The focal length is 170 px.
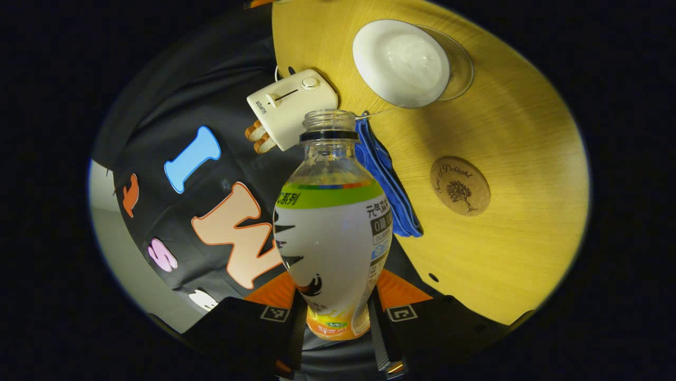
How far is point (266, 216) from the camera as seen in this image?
0.559 metres

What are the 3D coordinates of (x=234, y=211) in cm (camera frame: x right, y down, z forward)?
(-38.0, 7.3, 52.2)

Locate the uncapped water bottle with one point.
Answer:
[332, 222]

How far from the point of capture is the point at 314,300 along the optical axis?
7.7 cm

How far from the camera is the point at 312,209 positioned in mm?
68

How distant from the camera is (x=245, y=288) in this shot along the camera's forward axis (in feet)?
1.721

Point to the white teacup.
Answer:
(402, 60)

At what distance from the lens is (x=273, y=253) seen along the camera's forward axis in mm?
552

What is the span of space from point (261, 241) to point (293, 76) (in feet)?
1.885

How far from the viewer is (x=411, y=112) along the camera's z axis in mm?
189

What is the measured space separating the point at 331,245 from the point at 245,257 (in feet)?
2.048

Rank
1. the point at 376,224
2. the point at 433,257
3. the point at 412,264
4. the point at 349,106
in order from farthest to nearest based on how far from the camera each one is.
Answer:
the point at 412,264
the point at 433,257
the point at 349,106
the point at 376,224

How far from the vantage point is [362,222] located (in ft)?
0.226

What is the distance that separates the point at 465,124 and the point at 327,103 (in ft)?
0.892

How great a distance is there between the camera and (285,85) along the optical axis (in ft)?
0.850

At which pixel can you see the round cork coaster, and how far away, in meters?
(459, 185), 0.193 meters

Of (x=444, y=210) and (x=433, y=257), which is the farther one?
(x=433, y=257)

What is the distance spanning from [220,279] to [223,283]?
0.028m

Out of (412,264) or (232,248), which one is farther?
(412,264)

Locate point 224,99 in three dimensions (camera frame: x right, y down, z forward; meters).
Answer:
(-0.454, -0.420, 0.452)
